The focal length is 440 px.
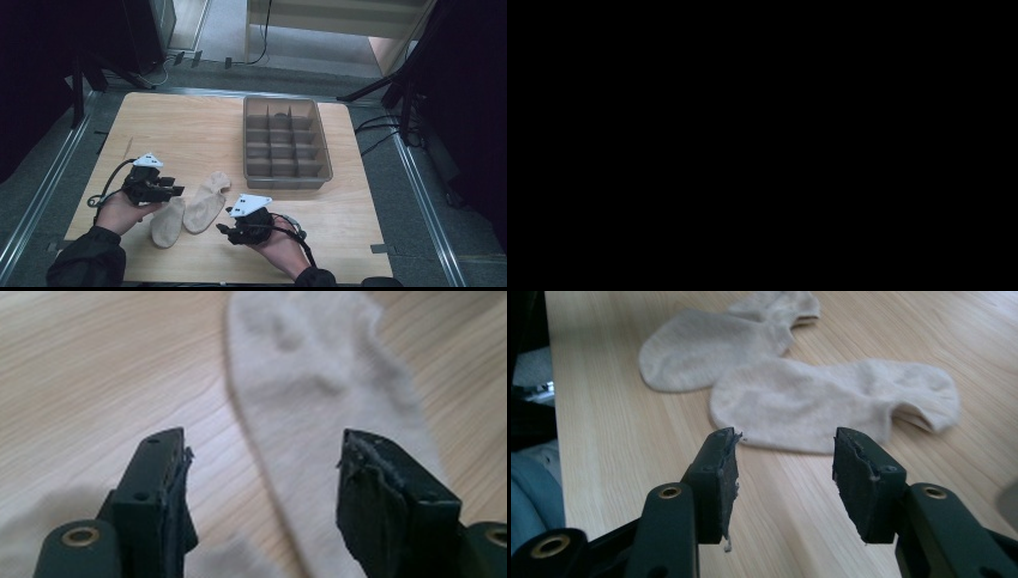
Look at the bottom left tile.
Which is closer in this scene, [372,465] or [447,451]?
[372,465]

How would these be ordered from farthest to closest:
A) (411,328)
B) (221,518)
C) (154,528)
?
(411,328) > (221,518) > (154,528)

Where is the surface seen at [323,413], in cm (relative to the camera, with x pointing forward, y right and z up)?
(20.3, 3.1, 0.9)

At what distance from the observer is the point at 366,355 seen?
0.223 meters

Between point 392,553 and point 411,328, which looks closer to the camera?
point 392,553

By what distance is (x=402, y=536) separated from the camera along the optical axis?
77mm

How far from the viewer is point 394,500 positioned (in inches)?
3.19

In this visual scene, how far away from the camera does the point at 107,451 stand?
0.554ft

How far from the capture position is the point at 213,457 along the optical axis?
0.589 ft

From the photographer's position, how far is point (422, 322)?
9.55 inches

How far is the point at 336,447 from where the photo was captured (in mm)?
197

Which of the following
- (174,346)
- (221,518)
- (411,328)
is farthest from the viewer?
(411,328)

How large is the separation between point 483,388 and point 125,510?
0.705 feet

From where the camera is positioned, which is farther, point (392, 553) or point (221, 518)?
point (221, 518)

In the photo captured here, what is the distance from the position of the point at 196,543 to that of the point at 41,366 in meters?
0.097

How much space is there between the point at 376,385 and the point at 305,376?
3.6cm

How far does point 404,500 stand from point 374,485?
12 millimetres

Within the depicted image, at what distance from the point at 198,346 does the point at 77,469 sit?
77 millimetres

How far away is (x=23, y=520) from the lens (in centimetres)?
15.0

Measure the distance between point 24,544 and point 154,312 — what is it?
115 millimetres

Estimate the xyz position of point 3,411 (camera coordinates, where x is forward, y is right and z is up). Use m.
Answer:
(0.164, -0.098, 0.009)

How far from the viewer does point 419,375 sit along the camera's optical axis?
0.743 ft

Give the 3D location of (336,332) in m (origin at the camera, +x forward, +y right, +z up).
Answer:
(0.224, 0.040, 0.050)
